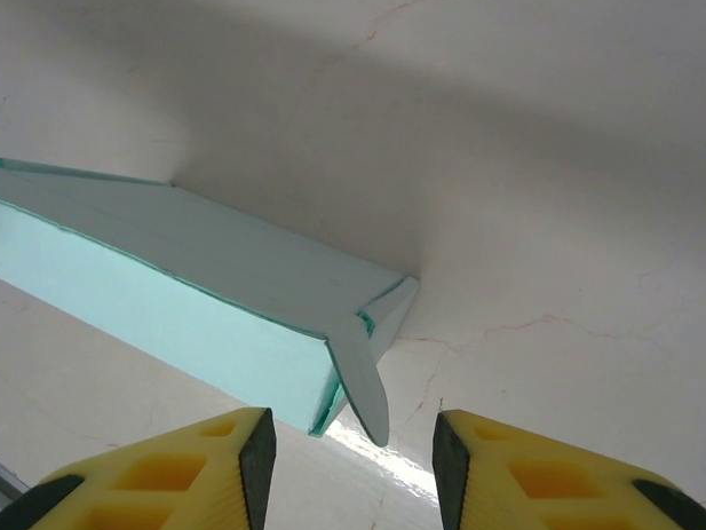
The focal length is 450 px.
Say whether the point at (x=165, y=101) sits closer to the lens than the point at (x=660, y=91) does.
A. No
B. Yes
A
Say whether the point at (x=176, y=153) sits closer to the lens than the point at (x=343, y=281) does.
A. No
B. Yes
A
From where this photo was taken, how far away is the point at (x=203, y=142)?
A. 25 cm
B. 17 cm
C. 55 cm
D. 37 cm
A
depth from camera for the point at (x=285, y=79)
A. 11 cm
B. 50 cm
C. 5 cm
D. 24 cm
D
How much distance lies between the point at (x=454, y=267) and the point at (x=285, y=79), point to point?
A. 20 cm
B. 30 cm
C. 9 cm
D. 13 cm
D
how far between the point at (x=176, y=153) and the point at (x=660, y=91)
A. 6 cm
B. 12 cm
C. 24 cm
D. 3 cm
C
